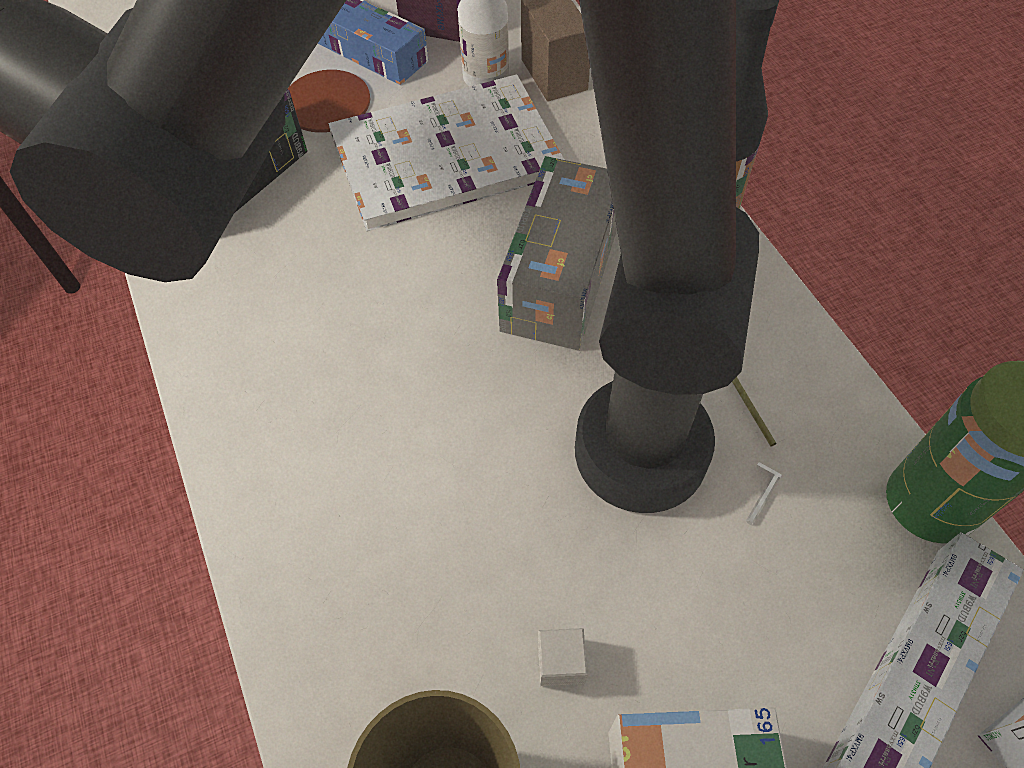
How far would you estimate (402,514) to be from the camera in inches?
23.96

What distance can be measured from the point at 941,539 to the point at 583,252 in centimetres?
32.3

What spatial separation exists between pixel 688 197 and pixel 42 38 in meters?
0.27

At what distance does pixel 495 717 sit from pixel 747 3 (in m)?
0.46

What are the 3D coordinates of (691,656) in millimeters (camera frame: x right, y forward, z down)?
(118, 554, 179)

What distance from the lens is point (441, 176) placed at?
0.76 metres

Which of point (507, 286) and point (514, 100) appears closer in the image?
point (507, 286)

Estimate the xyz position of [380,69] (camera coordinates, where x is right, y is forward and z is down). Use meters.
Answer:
(-0.132, 0.845, -0.315)

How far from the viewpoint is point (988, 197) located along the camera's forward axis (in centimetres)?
159.7

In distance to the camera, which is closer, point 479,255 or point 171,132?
point 171,132

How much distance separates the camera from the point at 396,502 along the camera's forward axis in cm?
61.4

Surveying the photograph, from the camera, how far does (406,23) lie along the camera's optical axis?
2.735ft

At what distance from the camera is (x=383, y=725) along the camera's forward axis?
1.491 feet

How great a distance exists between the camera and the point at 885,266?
1.52 metres

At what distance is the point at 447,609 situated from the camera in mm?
573

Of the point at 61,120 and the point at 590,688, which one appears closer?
the point at 61,120

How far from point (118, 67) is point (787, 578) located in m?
0.50
